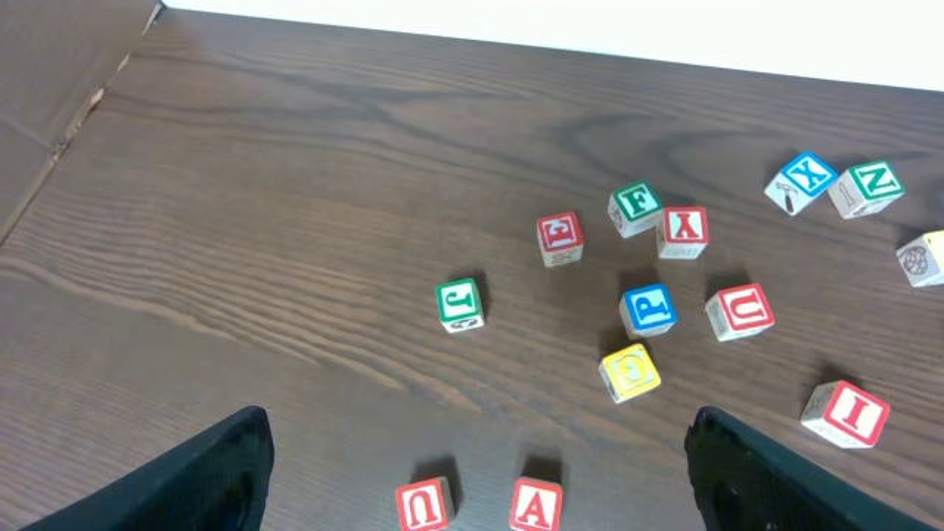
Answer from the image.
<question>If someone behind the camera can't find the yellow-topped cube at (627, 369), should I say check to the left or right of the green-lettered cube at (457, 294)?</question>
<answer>right</answer>
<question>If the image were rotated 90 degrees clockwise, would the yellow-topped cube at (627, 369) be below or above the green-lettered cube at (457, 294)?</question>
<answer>below</answer>
